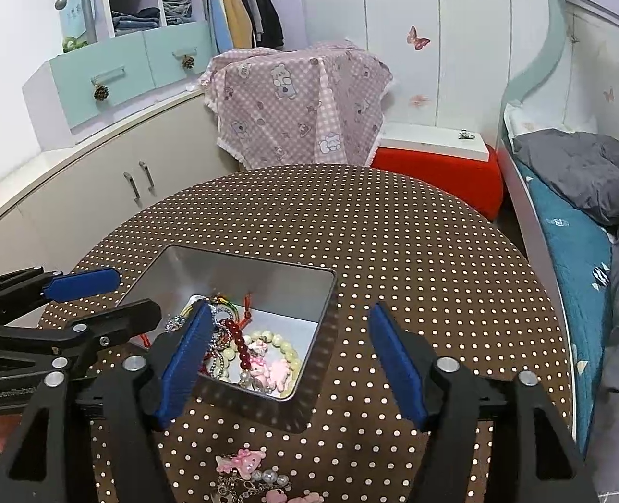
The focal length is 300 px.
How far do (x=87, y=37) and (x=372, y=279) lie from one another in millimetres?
1069

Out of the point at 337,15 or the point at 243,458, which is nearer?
the point at 243,458

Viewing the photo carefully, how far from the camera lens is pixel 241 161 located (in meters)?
1.169

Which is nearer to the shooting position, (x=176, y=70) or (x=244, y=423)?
(x=244, y=423)

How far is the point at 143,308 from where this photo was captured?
0.469ft

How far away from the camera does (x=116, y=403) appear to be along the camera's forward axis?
5.4 centimetres

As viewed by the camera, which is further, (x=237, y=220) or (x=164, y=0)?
(x=164, y=0)

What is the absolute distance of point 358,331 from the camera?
0.758 ft

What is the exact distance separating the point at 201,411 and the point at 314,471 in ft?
0.299

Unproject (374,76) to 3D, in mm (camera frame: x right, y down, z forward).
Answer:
(311, -794, 1168)

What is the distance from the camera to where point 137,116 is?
0.748 m

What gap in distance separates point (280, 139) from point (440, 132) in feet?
2.917

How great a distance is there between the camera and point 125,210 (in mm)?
770

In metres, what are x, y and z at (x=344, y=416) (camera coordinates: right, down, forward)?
(0.025, 0.112, 0.179)

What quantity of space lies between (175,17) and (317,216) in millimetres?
1130

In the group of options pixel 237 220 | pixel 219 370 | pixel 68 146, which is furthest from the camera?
pixel 68 146

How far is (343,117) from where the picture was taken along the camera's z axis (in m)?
0.965

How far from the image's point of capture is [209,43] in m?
0.971

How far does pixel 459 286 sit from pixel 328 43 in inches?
58.42

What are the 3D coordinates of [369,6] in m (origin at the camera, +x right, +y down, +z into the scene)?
(0.337, -1.236, 1.111)

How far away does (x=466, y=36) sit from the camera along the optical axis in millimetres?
1038

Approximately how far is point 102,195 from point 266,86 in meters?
0.662

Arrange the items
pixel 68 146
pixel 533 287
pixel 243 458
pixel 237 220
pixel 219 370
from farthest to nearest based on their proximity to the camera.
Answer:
pixel 68 146 → pixel 237 220 → pixel 533 287 → pixel 219 370 → pixel 243 458
